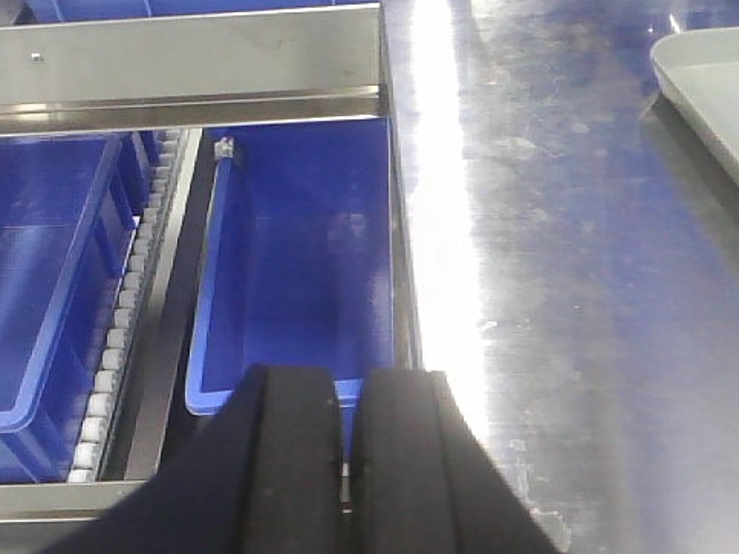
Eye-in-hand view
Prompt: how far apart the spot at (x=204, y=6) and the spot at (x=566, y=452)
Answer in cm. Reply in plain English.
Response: It's about 42.4 cm.

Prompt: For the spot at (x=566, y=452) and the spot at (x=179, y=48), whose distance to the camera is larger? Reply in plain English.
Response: The spot at (x=179, y=48), by depth.

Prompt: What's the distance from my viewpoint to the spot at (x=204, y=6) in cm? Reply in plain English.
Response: Around 53.0 cm.

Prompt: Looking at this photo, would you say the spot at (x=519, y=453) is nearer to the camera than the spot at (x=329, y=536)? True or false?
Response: False.

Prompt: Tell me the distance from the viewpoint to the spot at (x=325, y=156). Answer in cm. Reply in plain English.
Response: 108.7 cm or so.

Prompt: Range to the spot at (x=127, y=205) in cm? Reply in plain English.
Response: The camera is 108.6 cm from the spot at (x=127, y=205).

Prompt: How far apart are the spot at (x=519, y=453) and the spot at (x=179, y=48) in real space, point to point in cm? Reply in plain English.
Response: Roughly 41.8 cm in a straight line.

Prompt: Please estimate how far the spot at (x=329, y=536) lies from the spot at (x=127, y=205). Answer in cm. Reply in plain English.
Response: Around 107.0 cm.

